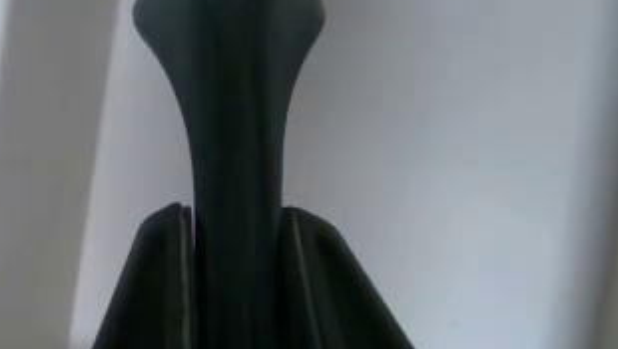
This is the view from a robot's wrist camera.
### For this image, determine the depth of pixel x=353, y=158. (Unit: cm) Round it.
46

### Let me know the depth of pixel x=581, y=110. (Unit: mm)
448

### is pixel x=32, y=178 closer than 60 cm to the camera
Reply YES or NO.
YES

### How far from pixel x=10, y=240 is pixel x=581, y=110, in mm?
358

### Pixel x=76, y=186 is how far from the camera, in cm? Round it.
43

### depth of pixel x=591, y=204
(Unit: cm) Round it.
44

